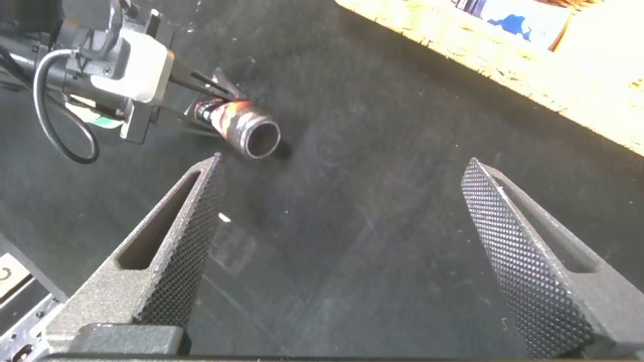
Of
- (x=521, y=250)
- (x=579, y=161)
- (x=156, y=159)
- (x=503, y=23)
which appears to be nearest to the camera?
(x=521, y=250)

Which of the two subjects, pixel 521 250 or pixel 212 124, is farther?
pixel 212 124

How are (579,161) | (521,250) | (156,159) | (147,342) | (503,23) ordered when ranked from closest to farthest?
(147,342)
(521,250)
(503,23)
(579,161)
(156,159)

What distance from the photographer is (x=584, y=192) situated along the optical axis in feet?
0.947

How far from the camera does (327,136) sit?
0.347 metres

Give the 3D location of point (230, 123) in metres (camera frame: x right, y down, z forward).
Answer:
(-0.086, -0.060, 0.318)

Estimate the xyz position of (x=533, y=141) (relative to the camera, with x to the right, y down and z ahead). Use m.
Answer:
(0.200, -0.040, 0.303)

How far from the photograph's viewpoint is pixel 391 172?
0.328 m

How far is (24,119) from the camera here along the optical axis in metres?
0.440

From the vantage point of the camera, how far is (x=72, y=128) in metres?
0.420

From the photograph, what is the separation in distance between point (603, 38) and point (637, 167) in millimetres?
116

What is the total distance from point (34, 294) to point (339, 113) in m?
0.466

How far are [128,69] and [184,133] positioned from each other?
154 mm

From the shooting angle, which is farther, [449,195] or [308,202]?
[308,202]

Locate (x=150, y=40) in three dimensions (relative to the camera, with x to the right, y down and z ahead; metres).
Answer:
(-0.125, -0.106, 0.239)

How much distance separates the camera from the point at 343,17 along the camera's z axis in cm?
36.0

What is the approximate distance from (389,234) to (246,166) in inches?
6.72

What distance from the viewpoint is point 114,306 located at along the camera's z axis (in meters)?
0.068

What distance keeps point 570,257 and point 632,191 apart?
0.280 meters

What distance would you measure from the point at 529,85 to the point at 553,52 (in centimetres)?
3.2

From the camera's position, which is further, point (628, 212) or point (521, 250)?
point (628, 212)

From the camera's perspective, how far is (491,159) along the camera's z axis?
1.014 feet

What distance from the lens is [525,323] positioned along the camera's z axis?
9.1 cm
